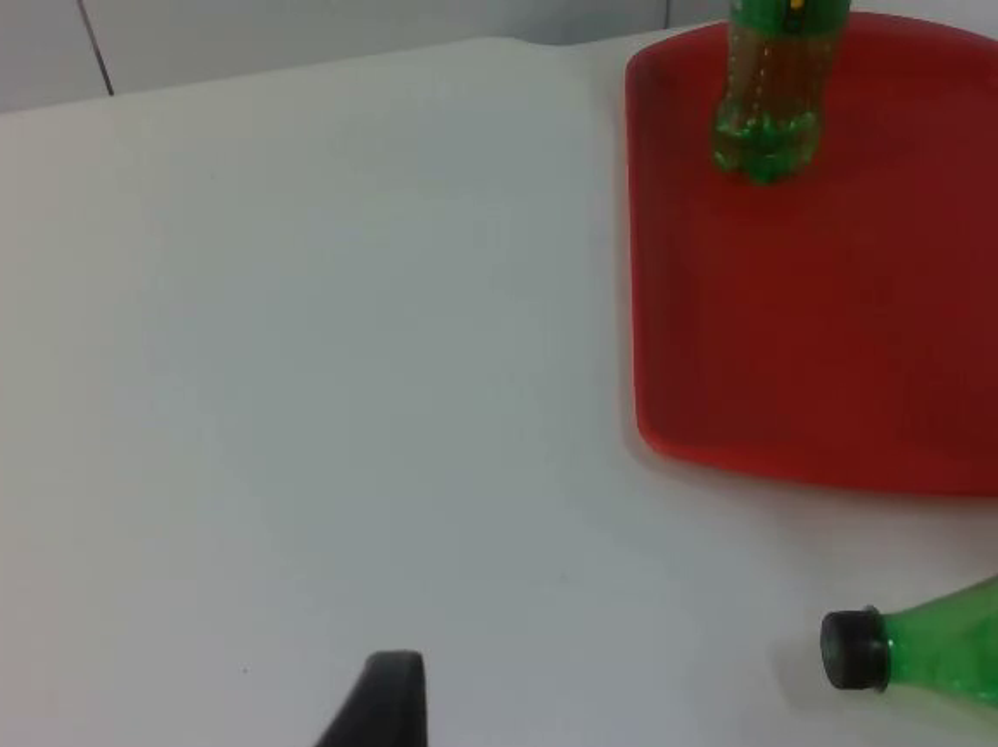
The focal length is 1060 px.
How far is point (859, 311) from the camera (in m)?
0.552
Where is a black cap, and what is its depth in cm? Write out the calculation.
Location: (855, 649)
Opposite edges: (855, 611), (855, 689)
Apparent size = 689 - 611 = 78 px
True size ≈ 2.9 cm
Depth = focal length * true size / apparent size = 1060 * 2.9 / 78 = 39.4 cm
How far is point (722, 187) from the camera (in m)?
0.623
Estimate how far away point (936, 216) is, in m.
0.596
